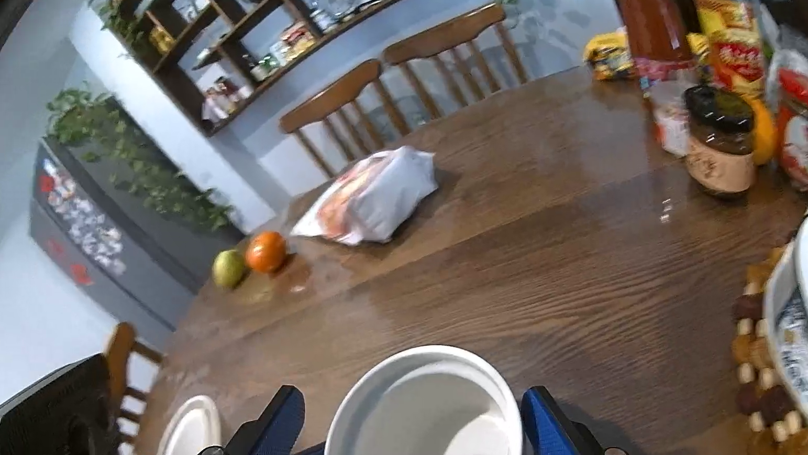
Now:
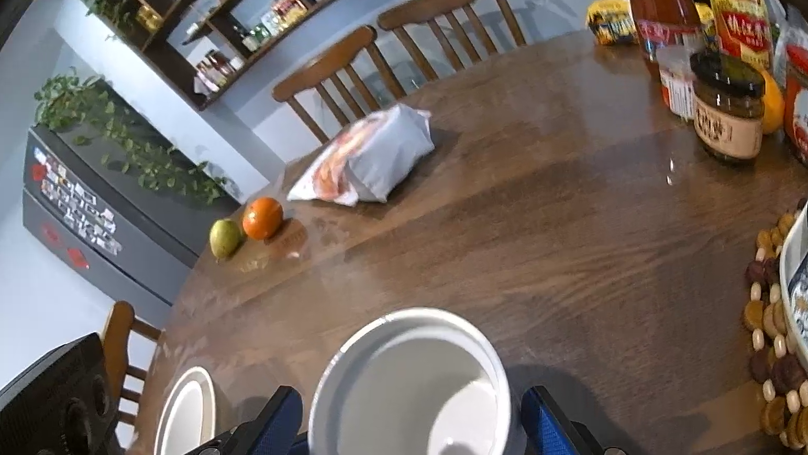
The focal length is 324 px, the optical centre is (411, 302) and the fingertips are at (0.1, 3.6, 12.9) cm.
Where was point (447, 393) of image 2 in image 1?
[457, 427]
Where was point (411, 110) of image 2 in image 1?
[413, 151]
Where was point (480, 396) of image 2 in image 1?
[490, 428]
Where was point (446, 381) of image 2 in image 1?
[456, 416]
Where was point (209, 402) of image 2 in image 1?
[211, 430]
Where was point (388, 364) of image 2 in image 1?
[401, 399]
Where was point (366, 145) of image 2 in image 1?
[369, 187]
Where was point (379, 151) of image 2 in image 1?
[382, 193]
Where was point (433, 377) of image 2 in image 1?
[444, 412]
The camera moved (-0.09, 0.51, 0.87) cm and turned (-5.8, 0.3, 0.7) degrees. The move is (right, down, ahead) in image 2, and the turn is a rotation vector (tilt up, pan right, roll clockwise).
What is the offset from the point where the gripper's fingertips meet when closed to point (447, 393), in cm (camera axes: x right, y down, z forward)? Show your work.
In image 1: (457, 427)
Lens distortion: small
Without the rotation = (457, 427) rotated by (5.8, -0.3, -0.7) degrees = (455, 390)
Parallax in x = 455 - 447 = 8 px, too small to triangulate
Depth by eye ≈ 14.2 cm
Right of the camera = (x - centre x) * depth / focal length = (447 - 411) * 14.2 / 324 = 1.6 cm
Down from the camera = (y - centre y) * depth / focal length = (393 - 302) * 14.2 / 324 = 4.0 cm
Offset = (right, down, depth) - fingertips = (1.6, 4.0, 14.2) - (0.1, 3.6, 12.9) = (1.5, 0.4, 1.3) cm
Would the fingertips close on that exact spot? maybe
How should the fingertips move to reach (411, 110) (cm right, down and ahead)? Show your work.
In image 1: (413, 151)
Lens distortion: too large to triangulate
Depth by eye ≈ 26.4 cm
Right of the camera ≈ 0.0 cm
Down from the camera ≈ -17.9 cm
Offset = (right, down, depth) - fingertips = (0.0, -17.9, 26.4) - (0.1, 3.6, 12.9) = (-0.1, -21.5, 13.5) cm
Would the fingertips close on that exact spot? no
